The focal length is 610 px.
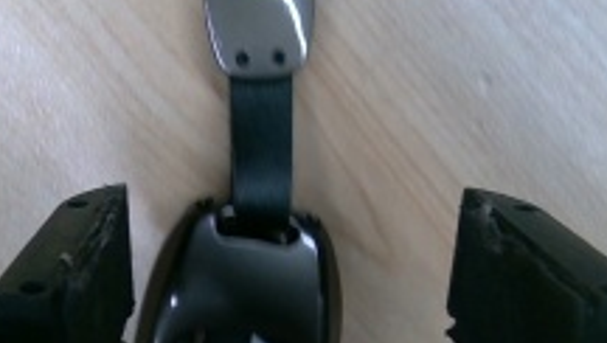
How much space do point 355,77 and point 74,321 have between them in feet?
0.26

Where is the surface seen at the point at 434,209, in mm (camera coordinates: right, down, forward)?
(27, 8, 133)

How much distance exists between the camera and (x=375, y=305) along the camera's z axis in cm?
13.6

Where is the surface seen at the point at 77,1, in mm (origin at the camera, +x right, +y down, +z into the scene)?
(-45, -34, 120)

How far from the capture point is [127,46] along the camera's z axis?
12.2cm

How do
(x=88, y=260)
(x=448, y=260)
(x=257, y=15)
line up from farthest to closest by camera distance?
(x=448, y=260) > (x=257, y=15) > (x=88, y=260)

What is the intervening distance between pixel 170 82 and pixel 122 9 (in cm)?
1.7

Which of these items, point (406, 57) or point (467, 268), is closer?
point (467, 268)

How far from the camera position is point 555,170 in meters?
0.13

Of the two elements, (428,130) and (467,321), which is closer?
(467,321)

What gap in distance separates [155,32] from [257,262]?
0.165ft

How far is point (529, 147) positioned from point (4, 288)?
0.350 ft

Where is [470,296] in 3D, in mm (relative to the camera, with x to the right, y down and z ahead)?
(25, 19, 95)

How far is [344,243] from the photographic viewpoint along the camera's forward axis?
0.436ft

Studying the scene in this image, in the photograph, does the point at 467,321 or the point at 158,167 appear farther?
the point at 158,167

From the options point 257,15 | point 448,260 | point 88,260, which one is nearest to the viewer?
point 88,260

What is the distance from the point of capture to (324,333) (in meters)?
0.12

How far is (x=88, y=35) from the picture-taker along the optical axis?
12.1 cm

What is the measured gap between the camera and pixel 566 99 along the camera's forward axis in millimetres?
132

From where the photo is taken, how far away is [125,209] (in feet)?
0.34

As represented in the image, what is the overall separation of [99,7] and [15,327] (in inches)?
2.95

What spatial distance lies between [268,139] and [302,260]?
0.078 feet

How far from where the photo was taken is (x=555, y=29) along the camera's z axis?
0.424 feet
